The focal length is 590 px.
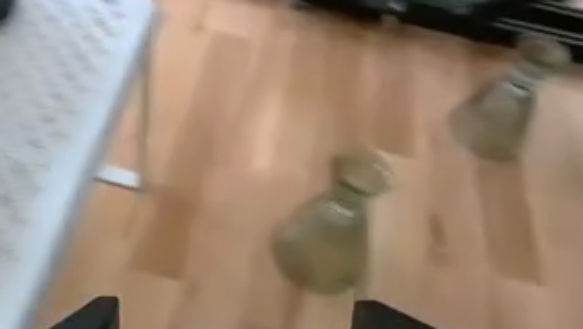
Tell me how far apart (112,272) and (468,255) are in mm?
273

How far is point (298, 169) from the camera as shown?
1.632ft

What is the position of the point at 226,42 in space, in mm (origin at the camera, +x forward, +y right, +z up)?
(589, -66, 118)

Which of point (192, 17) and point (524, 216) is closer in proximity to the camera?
point (524, 216)

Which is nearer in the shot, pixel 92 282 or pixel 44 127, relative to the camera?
pixel 44 127

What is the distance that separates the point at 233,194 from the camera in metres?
0.46

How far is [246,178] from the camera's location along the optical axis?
0.47 m

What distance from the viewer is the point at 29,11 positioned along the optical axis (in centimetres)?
30.6

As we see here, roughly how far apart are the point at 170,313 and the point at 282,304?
0.08 m

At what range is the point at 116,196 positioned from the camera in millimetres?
430

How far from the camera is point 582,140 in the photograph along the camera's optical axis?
61.4 cm

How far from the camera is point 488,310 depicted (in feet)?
1.47

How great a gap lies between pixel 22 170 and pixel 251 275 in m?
0.21

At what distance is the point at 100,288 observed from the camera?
0.37 meters

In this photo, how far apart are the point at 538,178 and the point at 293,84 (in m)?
0.23

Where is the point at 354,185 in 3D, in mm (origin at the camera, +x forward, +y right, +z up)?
(373, 37, -14)

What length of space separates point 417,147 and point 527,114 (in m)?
0.10

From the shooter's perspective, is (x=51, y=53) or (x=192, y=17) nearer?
(x=51, y=53)

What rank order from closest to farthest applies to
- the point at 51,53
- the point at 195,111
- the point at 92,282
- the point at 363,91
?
the point at 51,53
the point at 92,282
the point at 195,111
the point at 363,91

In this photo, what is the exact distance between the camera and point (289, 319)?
1.306 feet

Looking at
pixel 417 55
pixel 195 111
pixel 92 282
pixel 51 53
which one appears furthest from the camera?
pixel 417 55

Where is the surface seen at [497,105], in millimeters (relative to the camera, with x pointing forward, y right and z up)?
(557, 174, 48)

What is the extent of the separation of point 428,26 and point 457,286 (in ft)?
1.08
